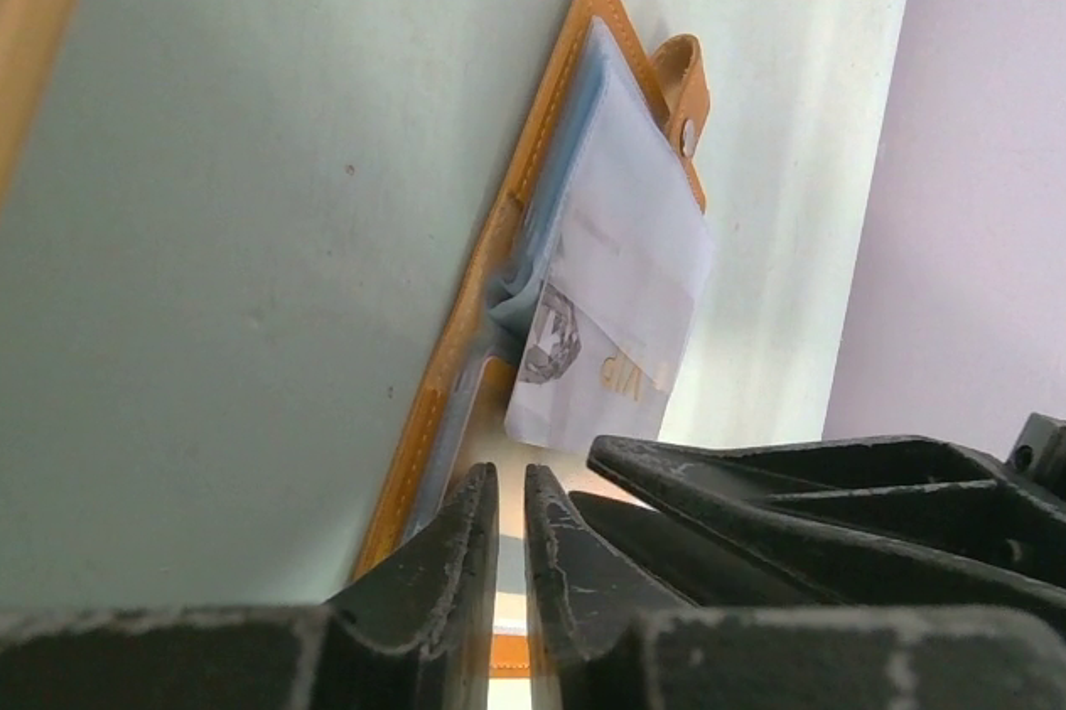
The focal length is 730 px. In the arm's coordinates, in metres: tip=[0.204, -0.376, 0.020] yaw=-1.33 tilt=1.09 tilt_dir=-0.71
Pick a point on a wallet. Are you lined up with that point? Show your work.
Wallet: at (454, 434)
Where the gripper would land if lowered vertically: (507, 481)
Gap right in the picture ≈ 0.000 m
Gap up in the picture ≈ 0.008 m
Picture right, in the arm's axes = (cos(yaw), sin(yaw)) = (cos(-1.33), sin(-1.33)) = (0.238, -0.971)
Picture up, in the arm's axes = (-sin(yaw), cos(yaw)) = (0.971, 0.238)
Move = gap right × picture right + gap up × picture up = 0.000 × (0.238, -0.971) + 0.008 × (0.971, 0.238) = (0.008, 0.002) m
Target = tip + move = (0.204, -0.376) + (0.008, 0.002) = (0.212, -0.374) m
Distance to move = √(0.008² + 0.002²) = 0.008 m
Lined up (within 0.02 m)? 0.008 < 0.02, so yes
